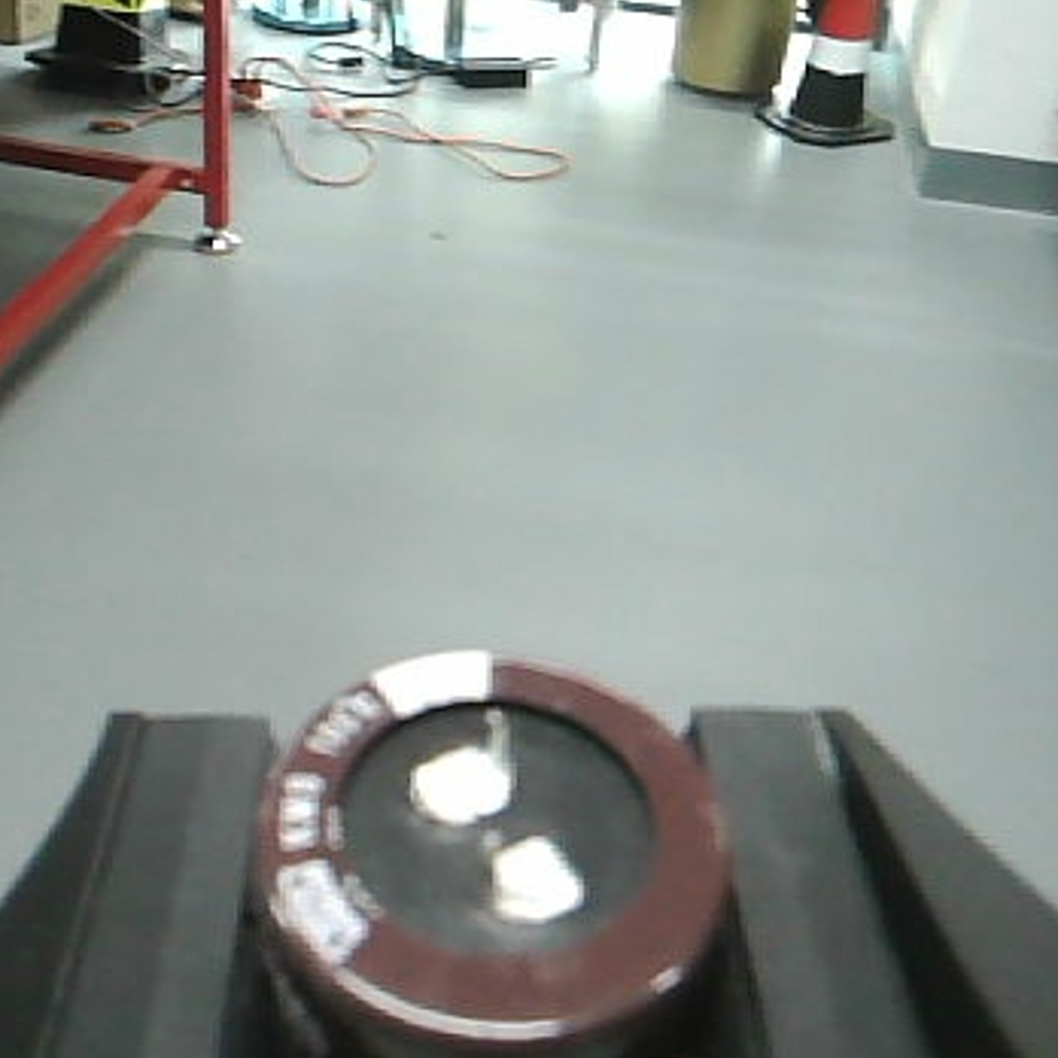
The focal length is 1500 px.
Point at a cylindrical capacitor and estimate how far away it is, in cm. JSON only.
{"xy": [494, 864], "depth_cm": 9.5}
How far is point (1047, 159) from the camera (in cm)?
299.3
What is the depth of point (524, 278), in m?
2.646
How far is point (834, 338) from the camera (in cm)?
254.0
